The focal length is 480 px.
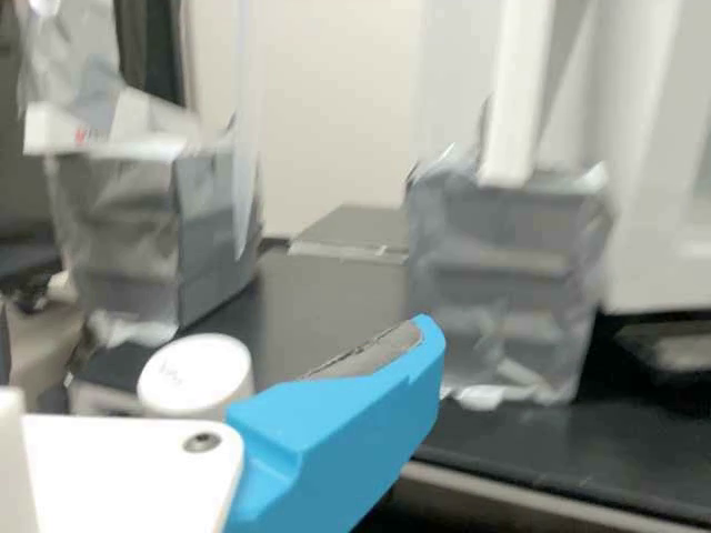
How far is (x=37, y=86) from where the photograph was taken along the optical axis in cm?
27.0

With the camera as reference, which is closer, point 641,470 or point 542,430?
point 641,470

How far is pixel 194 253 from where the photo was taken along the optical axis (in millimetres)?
310

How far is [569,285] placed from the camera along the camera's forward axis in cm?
22.9

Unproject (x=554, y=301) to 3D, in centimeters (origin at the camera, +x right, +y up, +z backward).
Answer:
(9.3, -1.7, -23.2)

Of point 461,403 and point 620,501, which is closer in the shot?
point 620,501

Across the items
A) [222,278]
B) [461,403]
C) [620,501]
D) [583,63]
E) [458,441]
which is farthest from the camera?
[222,278]

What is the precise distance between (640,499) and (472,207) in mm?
134

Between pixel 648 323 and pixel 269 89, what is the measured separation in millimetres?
934

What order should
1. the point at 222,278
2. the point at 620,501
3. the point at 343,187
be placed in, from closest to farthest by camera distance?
1. the point at 620,501
2. the point at 222,278
3. the point at 343,187

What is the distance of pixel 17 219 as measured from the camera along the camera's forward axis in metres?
0.46

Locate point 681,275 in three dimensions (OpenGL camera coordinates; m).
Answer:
(0.169, -0.005, -0.258)

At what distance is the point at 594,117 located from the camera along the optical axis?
0.27 meters

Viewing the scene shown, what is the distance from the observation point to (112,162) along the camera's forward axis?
11.28 inches

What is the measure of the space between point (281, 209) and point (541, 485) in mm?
965

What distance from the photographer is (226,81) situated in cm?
108.6

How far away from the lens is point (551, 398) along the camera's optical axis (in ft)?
0.81

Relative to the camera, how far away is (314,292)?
1.275 ft

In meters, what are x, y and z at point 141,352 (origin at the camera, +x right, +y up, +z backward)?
(-0.132, -0.052, -0.295)

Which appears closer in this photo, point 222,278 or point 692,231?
point 692,231

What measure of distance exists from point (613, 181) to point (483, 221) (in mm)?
81

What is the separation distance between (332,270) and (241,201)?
0.18m

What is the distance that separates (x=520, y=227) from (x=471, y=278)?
0.03 metres
